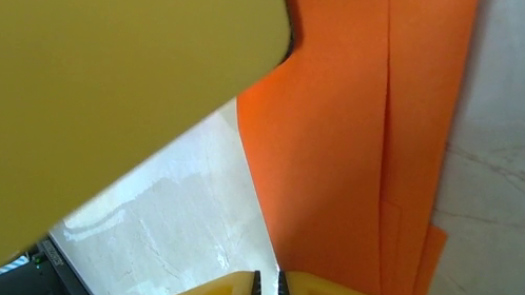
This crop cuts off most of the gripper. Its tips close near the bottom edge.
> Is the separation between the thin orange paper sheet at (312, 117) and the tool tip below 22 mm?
No
